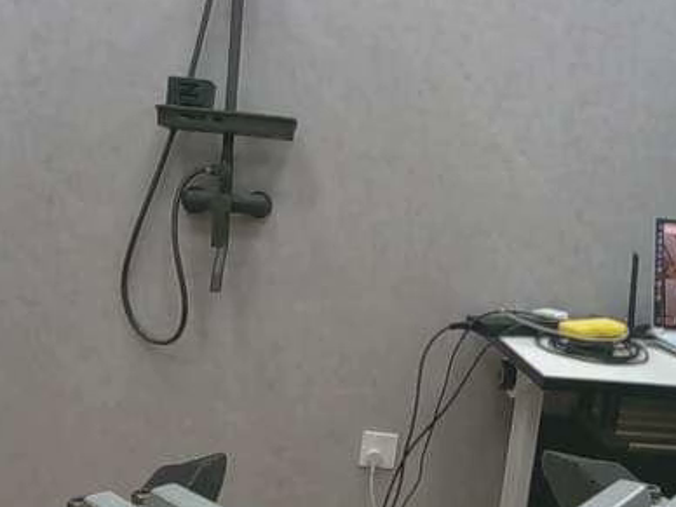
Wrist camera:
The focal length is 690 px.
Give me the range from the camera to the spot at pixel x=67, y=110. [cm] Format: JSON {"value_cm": 149.2}
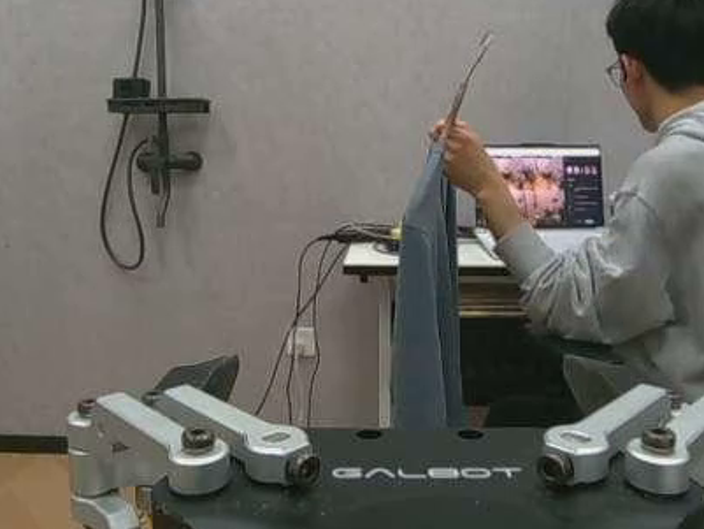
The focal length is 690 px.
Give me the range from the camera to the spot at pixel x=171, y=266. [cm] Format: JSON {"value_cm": 212.1}
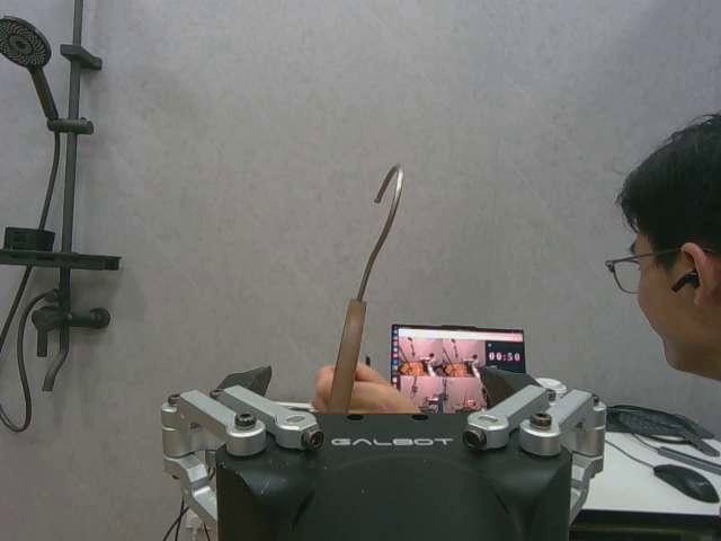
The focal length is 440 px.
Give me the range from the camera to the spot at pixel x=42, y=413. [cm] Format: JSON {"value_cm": 125.1}
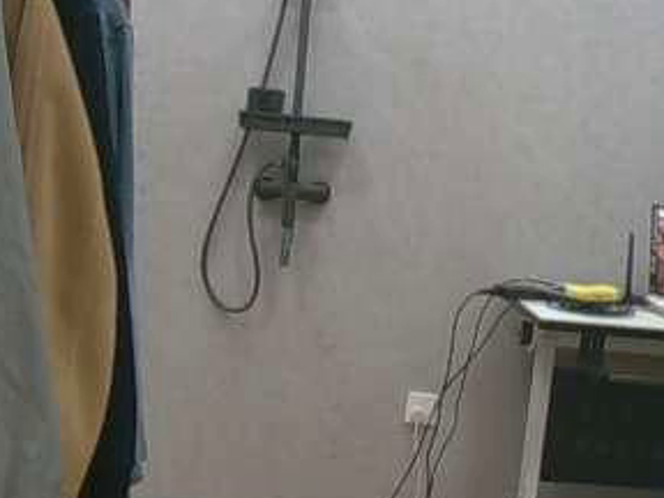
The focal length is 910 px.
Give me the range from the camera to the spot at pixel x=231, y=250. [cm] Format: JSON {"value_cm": 239.9}
